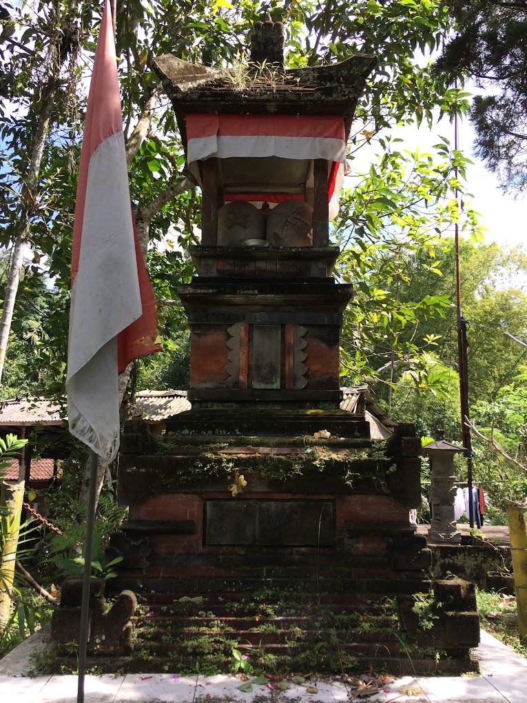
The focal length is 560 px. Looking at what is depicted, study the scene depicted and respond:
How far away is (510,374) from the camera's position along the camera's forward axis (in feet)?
86.7

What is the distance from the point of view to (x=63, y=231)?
8.10 metres

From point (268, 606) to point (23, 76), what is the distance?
7158 millimetres

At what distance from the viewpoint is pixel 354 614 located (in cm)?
399

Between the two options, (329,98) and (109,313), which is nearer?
(109,313)

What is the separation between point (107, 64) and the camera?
371 cm

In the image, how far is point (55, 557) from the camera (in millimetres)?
4621

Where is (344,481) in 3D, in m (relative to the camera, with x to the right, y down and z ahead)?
(0.63, 1.01, 4.34)

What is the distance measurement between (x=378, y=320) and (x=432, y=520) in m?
3.32

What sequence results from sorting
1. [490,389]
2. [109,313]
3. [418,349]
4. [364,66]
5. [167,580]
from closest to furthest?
[109,313] → [167,580] → [364,66] → [418,349] → [490,389]

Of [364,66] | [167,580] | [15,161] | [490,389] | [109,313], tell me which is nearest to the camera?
[109,313]

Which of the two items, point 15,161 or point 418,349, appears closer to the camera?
point 15,161

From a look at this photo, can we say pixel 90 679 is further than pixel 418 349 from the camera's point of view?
No

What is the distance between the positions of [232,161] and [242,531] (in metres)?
3.83

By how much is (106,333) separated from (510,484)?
10.1 meters

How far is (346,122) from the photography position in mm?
5691

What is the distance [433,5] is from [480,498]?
1025 cm

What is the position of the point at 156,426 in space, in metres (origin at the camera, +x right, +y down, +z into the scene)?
(-0.96, 0.67, 5.04)

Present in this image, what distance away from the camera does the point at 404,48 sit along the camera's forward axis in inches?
321

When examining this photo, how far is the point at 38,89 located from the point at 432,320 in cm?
2340

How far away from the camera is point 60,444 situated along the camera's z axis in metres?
9.89

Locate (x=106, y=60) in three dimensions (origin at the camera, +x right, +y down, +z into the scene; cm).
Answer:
(-104, -194, 371)

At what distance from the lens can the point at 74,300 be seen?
3414 mm
